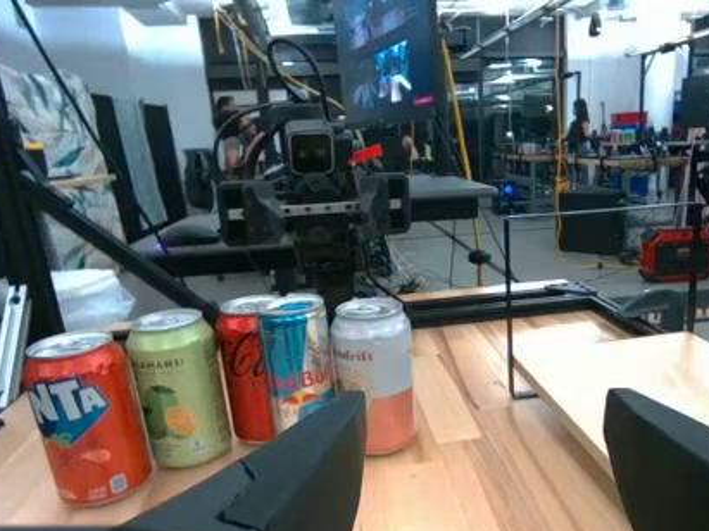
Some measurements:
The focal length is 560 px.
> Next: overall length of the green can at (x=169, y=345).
12.9 cm
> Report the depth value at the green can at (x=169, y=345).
42.9 cm
